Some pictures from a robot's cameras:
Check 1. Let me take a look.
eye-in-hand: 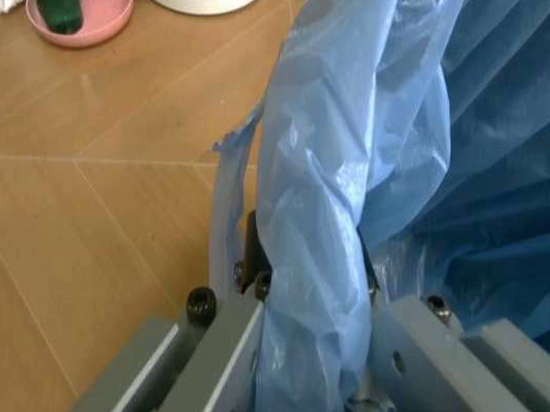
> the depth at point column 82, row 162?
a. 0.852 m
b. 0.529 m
b
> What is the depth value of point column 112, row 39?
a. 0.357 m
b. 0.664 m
b
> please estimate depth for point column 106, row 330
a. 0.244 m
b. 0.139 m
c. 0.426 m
c
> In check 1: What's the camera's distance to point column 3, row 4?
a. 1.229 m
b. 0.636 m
b
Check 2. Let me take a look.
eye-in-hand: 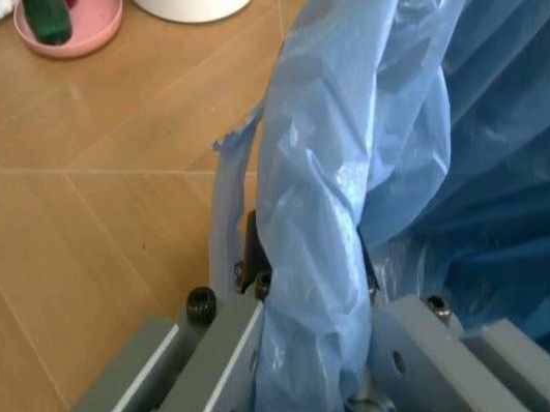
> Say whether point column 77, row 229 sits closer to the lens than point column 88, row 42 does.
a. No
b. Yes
b
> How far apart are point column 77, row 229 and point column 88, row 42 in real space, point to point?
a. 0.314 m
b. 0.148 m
a
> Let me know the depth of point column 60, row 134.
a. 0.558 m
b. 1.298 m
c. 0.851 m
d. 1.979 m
a
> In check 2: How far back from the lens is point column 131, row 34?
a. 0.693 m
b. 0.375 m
a
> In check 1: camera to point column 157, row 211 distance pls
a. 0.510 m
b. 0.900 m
a
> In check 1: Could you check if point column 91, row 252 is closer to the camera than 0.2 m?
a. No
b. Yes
a
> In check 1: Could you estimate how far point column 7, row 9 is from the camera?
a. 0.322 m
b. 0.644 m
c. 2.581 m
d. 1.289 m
b
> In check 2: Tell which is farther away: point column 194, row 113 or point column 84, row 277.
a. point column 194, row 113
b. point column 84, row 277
a
